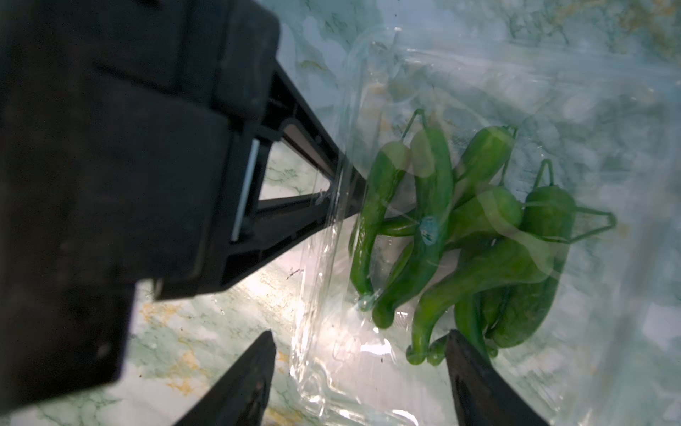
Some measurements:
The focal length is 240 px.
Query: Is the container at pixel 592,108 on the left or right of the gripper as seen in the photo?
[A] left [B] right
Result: [B]
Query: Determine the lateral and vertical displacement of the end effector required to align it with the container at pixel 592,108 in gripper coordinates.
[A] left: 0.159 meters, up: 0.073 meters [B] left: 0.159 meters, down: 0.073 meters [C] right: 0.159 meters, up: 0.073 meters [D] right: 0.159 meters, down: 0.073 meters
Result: [C]
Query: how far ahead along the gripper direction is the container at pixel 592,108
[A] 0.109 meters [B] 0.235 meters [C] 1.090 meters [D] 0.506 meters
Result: [A]
